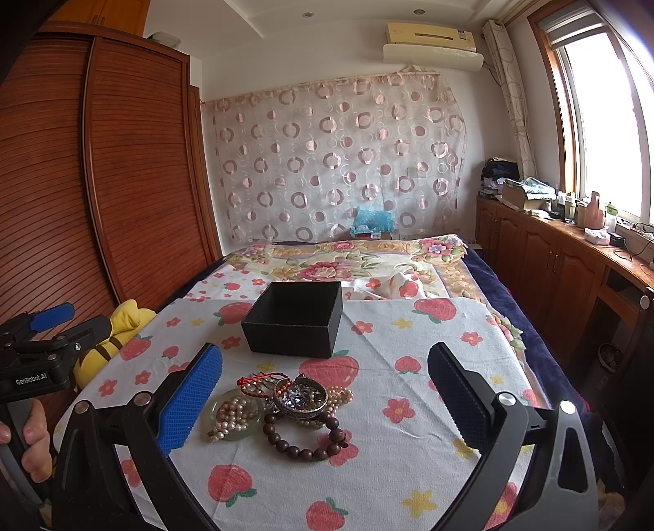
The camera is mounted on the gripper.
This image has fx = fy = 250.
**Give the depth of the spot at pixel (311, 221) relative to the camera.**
224.1cm

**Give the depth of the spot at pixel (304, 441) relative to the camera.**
22.3cm

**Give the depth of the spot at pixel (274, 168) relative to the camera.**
206.5cm

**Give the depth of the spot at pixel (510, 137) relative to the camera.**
159.1cm

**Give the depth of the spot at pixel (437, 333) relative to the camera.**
35.4cm

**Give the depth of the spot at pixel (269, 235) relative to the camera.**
235.1cm

